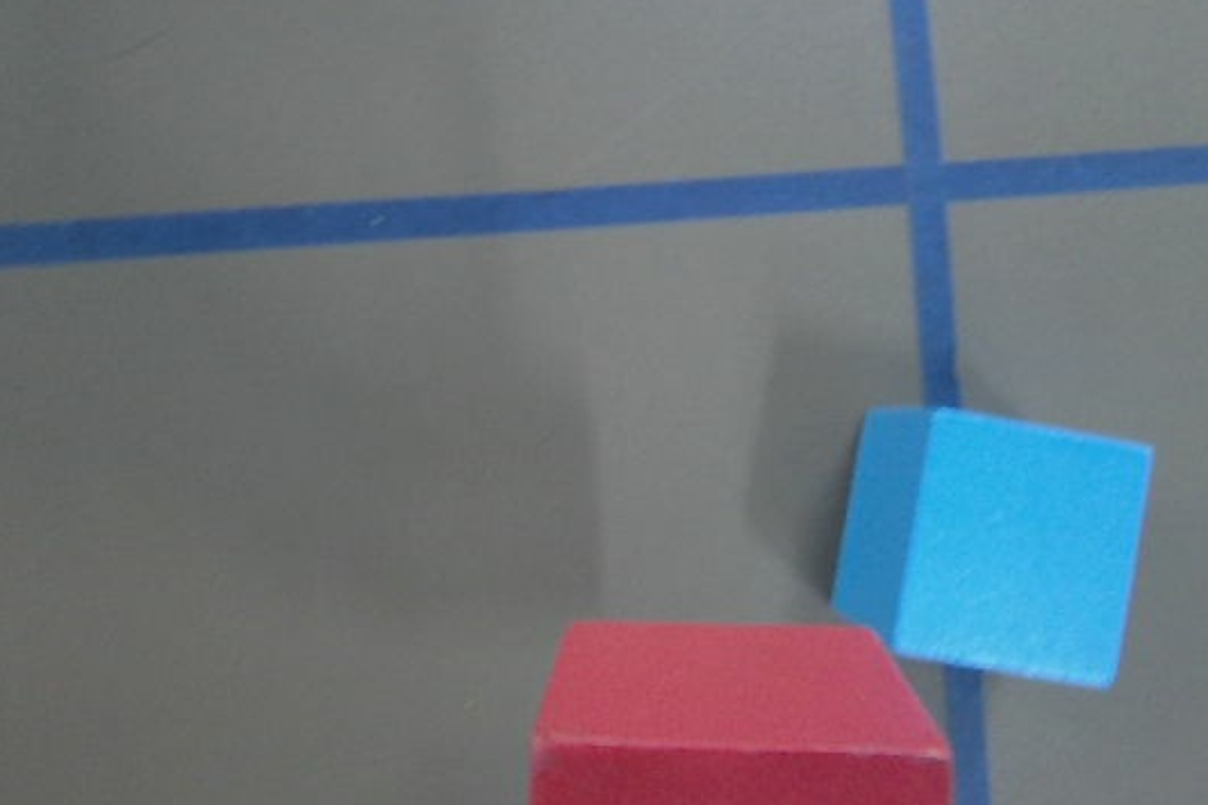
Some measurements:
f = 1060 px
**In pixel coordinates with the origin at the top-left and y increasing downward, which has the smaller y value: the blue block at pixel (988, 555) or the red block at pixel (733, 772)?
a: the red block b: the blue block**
b

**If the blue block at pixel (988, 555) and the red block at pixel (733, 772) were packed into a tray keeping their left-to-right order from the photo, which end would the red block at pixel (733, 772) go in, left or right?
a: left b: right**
a

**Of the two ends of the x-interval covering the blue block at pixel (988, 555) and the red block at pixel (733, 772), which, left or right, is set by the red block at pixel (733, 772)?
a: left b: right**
a

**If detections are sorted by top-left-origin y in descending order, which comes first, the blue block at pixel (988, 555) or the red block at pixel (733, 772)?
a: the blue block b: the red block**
b

